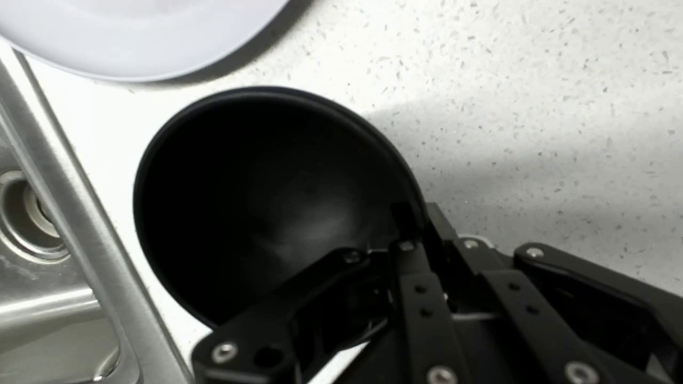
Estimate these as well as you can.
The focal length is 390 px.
### Taking depth into account, what's the distance between the counter at (534,79) and point (121,165)? Reply in plain English.
Estimated: 25.9cm.

### For this photo, is the black bowl at (255,186) or point (121,165) closer to the camera? Reply in plain English.
the black bowl at (255,186)

### Guess how far the counter at (534,79) is from the lens. Reply in plain English.
Roughly 20.8cm.

### depth from camera for point (651,121)
Reply in plain English.
Around 20.7cm.

### What's the range from the camera to point (614,234)? Reply in plain English.
Somewhere near 23.0cm.

